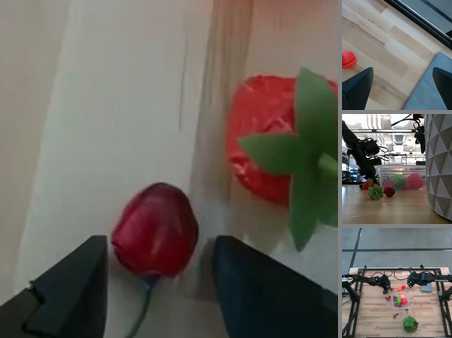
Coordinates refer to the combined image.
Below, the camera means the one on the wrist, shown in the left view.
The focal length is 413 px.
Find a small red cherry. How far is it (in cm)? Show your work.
Location: (155, 232)
Opposite edges: (124, 267), (188, 203)
Size in the image = √((188 − 124)² + (267 − 203)²) = 91 px
Real size ≈ 2.3 cm
Distance = focal length × real size ÷ size in the image = 413 × 2.3 ÷ 91 = 10.4 cm
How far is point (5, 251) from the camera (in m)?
0.12
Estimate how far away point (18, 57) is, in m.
0.13
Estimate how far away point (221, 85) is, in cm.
12.1
